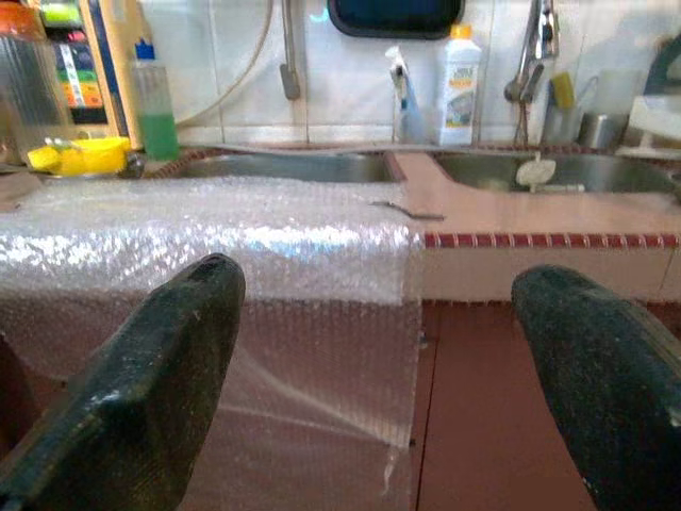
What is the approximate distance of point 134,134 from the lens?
2.582 ft

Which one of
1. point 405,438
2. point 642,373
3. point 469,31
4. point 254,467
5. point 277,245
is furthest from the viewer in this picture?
point 469,31

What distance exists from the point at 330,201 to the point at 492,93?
607mm

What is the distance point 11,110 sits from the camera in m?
0.70

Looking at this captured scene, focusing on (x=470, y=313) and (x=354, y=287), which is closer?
(x=354, y=287)

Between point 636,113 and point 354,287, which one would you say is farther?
point 636,113

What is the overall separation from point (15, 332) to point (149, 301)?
0.55 metres

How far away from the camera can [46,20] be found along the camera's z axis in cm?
71.3

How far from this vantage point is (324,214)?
0.47m

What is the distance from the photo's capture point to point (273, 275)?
1.443ft

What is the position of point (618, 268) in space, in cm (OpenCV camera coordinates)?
(29.9, 2.0, 45.6)

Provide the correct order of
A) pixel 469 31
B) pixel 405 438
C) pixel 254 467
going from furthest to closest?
pixel 469 31 → pixel 254 467 → pixel 405 438

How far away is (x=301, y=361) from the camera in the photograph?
19.17 inches

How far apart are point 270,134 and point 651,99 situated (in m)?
0.79

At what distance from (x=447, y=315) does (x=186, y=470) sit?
0.51 m

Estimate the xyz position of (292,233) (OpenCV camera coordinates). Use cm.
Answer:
(-5.1, -1.7, 44.3)

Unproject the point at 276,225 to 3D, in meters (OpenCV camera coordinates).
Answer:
(-0.069, -0.026, 0.451)

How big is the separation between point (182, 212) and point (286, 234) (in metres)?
0.13

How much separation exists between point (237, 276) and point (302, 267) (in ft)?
1.13

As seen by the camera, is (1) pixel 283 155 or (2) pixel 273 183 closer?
(2) pixel 273 183

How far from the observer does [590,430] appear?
2.83 inches

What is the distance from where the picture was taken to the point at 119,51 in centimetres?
73.4

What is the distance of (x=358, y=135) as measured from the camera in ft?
3.16
